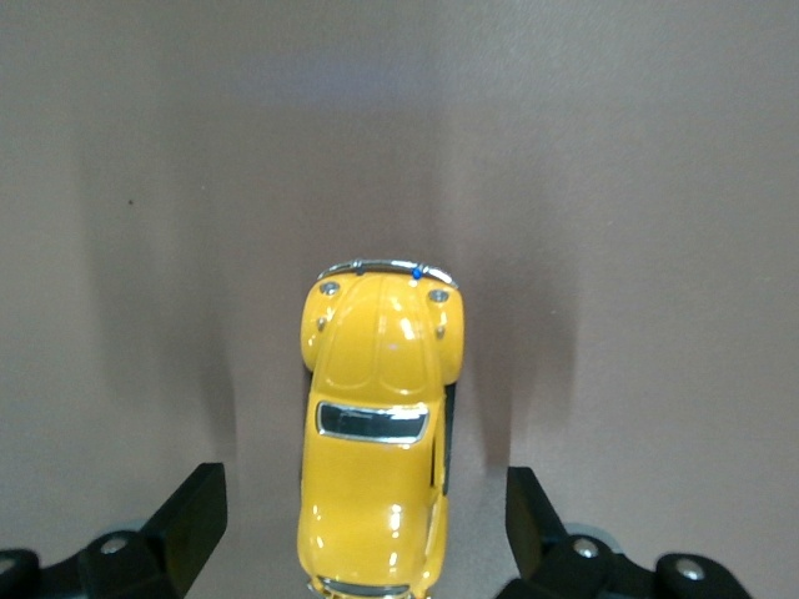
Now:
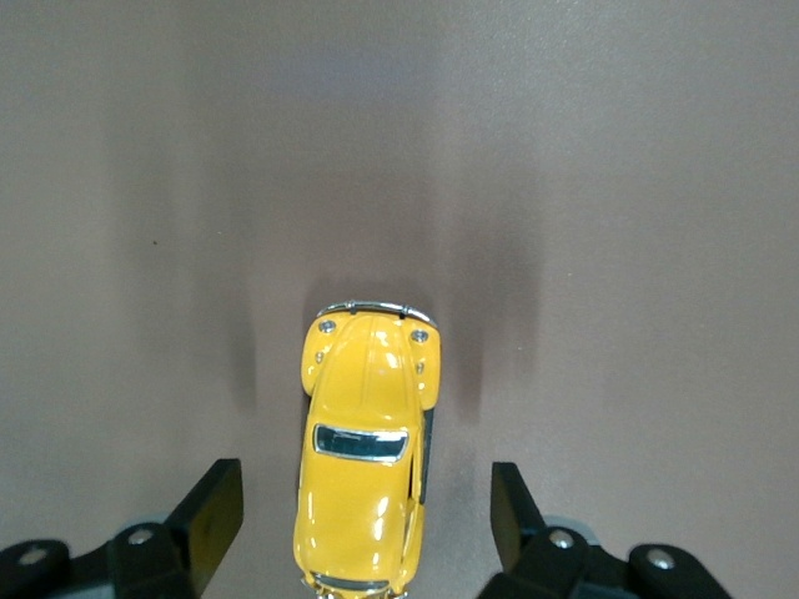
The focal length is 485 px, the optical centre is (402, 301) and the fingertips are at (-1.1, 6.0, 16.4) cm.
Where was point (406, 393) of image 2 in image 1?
[424, 364]
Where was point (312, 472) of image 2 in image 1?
[317, 457]
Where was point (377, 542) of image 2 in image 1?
[395, 539]
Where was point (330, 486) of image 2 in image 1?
[337, 473]
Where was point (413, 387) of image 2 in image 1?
[433, 356]
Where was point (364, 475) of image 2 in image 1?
[377, 460]
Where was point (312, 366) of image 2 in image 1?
[313, 335]
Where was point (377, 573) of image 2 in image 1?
[395, 576]
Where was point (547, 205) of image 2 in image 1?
[582, 142]
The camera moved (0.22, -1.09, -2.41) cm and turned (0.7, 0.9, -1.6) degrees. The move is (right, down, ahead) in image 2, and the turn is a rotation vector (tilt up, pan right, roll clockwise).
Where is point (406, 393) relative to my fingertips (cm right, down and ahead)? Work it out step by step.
Match in image 1: (424, 364)
Lens distortion: small
Corrected for the turn = (424, 364) rotated by (-0.7, -0.9, 1.6) degrees = (415, 370)
Parallax in y = 370 − 393 = -23 px
Pixels from centre = 370 − 301 = 69 px
Depth = (focal length × move down − pixels from centre × move ahead) ÷ parallax = (485 × (-1.09) − 69 × (-2.41)) ÷ (-23) = (-528.65 − (-166.29)) ÷ (-23) = -362.36 ÷ (-23) = 15.8 cm
Right of the camera = (x − centre x) × depth ÷ focal length = (406 − 402) × 15.8 ÷ 485 = 0.1 cm
Down from the camera = (y − centre y) × depth ÷ focal length = (393 − 301) × 15.8 ÷ 485 = 3.0 cm
Offset = (right, down, depth) − fingertips = (0.1, 3.0, 15.8) − (-1.1, 6.0, 16.4) = (1.2, -3.0, -0.6) cm
Would the fingertips close on that exact spot? no
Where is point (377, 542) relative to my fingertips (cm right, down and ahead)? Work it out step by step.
Match in image 1: (395, 539)
Lens distortion: small
Corrected for the turn = (395, 539) rotated by (-0.7, -0.9, 1.6) degrees = (381, 546)
Parallax in x = 381 − 377 = 4 px, too small to triangulate
Depth ≈ 15.1 cm
Right of the camera = (x − centre x) × depth ÷ focal length = (377 − 402) × 15.1 ÷ 485 = -0.8 cm
Down from the camera = (y − centre y) × depth ÷ focal length = (542 − 301) × 15.1 ÷ 485 = 7.5 cm
Offset = (right, down, depth) − fingertips = (-0.8, 7.5, 15.1) − (-1.1, 6.0, 16.4) = (0.3, 1.5, -1.3) cm
Would the fingertips close on that exact spot? maybe
